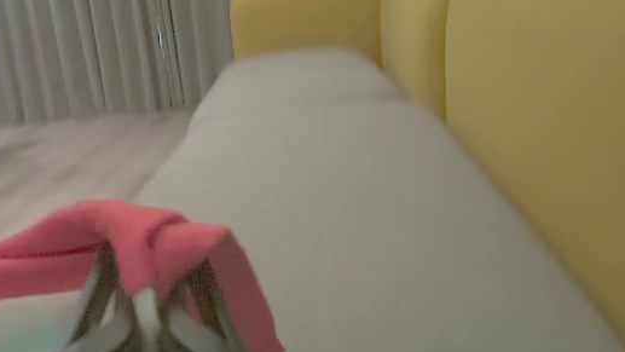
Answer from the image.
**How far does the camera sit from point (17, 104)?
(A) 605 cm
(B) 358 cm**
(B) 358 cm

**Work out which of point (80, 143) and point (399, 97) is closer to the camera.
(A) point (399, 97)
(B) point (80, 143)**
(A) point (399, 97)

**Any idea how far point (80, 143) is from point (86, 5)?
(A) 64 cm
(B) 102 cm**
(B) 102 cm

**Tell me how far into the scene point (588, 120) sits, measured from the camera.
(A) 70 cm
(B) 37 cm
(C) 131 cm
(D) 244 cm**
(A) 70 cm

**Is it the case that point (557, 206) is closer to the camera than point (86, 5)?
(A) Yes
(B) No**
(A) Yes

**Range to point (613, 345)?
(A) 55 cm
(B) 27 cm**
(A) 55 cm

